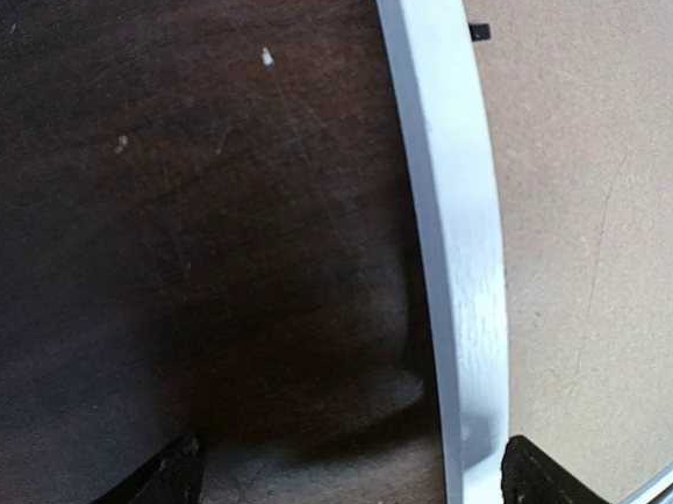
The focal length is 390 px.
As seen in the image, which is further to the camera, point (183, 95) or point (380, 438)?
point (380, 438)

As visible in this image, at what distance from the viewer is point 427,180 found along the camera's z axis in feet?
0.273

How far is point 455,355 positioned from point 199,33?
98 mm

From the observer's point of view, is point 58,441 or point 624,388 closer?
point 58,441

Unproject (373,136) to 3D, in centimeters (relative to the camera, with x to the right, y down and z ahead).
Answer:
(0.9, -2.7, 9.0)

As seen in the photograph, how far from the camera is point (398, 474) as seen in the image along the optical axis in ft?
0.357

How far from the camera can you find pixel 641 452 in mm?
123

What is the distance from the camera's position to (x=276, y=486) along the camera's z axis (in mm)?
102

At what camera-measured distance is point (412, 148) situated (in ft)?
0.285

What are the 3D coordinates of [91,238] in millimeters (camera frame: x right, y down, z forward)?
(-59, -3, 82)

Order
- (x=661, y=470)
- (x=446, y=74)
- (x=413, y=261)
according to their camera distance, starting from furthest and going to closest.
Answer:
(x=661, y=470) → (x=413, y=261) → (x=446, y=74)

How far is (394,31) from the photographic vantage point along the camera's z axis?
7.8cm

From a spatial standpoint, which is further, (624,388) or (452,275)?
(624,388)

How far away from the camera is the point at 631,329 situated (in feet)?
0.348

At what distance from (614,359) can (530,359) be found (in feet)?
0.133

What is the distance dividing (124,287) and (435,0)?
0.097 meters

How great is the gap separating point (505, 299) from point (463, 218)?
24mm

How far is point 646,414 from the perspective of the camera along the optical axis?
11.8 cm

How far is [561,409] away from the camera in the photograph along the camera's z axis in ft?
0.346

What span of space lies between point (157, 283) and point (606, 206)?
0.405ft

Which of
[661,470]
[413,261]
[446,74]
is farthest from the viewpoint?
[661,470]

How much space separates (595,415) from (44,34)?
205 millimetres

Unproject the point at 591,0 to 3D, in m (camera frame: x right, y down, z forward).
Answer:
(0.078, -0.079, 0.086)
